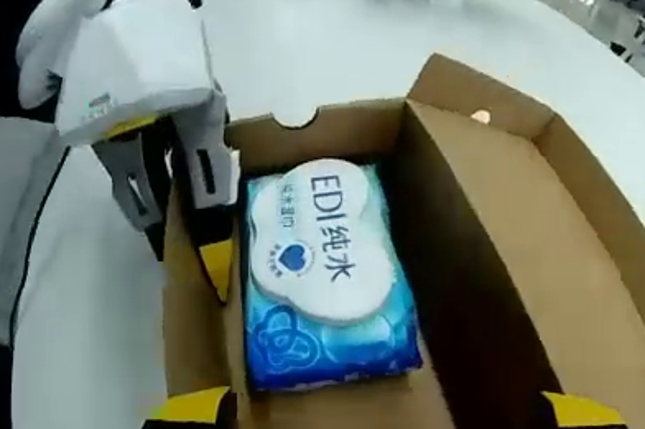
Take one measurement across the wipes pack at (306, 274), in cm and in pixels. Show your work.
Actual span ≈ 8.1 cm
Opposite edges: (246, 283), (397, 262)
Span in pixels = √((397 - 246)² + (283 - 262)²) = 152 px
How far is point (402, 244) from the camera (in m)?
0.246
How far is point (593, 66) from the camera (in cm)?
57.2
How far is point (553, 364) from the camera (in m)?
0.127
